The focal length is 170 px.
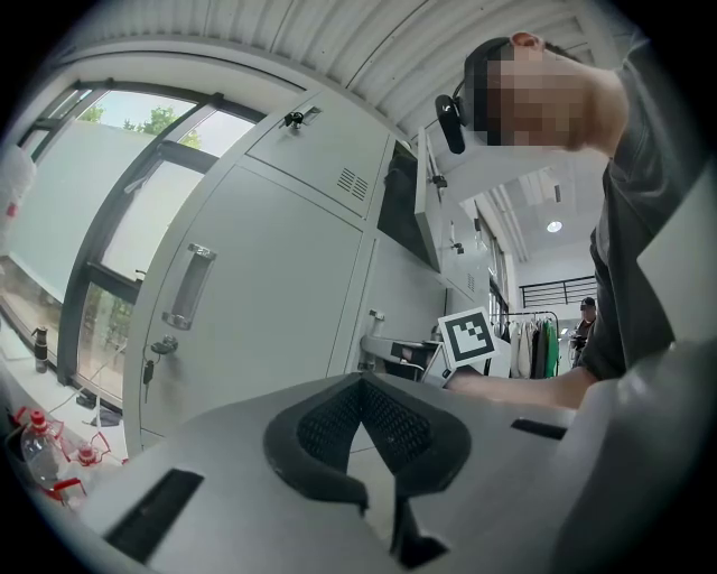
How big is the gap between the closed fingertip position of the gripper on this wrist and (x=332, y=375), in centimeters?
17.7

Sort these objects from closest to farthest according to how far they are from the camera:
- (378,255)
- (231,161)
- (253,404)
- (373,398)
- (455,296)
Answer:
(253,404)
(373,398)
(231,161)
(378,255)
(455,296)

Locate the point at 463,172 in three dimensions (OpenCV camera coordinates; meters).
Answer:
(1.045, -1.143, 1.320)

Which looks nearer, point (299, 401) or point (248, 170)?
point (299, 401)

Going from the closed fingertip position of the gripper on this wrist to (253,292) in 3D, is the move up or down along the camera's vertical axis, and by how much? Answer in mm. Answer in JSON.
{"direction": "up", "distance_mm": 47}

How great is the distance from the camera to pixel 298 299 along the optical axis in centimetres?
24.4

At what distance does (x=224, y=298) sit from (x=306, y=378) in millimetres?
161

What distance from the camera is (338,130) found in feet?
1.115

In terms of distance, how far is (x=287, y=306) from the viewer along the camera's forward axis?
23.3 cm

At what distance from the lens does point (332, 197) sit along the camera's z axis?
0.302 m

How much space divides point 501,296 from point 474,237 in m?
4.198

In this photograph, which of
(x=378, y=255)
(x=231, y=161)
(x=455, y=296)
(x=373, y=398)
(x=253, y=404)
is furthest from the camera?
(x=455, y=296)

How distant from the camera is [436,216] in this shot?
43.0 centimetres

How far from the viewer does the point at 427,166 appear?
34.7 centimetres

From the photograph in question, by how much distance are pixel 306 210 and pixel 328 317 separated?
0.186 meters

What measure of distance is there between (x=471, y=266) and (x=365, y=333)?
0.616 metres

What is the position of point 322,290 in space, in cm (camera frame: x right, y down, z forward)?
(-5.7, 0.6, 26.7)

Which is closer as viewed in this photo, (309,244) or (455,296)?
(309,244)

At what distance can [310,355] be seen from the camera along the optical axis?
24.1 centimetres

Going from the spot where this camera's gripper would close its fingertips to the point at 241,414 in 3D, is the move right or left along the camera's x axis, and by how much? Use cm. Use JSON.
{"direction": "left", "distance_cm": 5.5}

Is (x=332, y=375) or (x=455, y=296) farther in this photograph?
(x=455, y=296)

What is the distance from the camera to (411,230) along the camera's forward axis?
1.399 ft

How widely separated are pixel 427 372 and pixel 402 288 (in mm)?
217

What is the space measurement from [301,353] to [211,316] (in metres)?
0.134

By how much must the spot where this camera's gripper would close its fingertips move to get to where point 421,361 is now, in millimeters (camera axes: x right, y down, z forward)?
(77, 45, 96)

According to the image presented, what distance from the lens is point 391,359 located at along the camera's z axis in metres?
0.220

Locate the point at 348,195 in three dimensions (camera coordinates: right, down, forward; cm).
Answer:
(-1.8, -19.1, 32.6)
